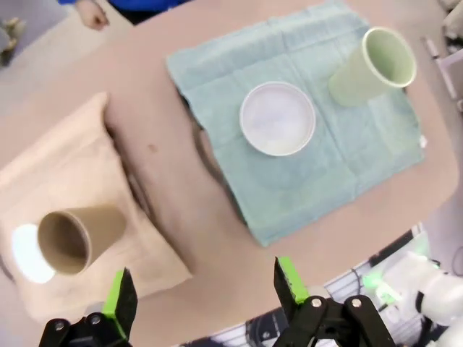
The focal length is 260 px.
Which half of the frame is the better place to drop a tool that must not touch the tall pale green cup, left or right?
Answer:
left
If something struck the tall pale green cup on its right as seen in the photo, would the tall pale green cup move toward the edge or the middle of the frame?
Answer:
the middle
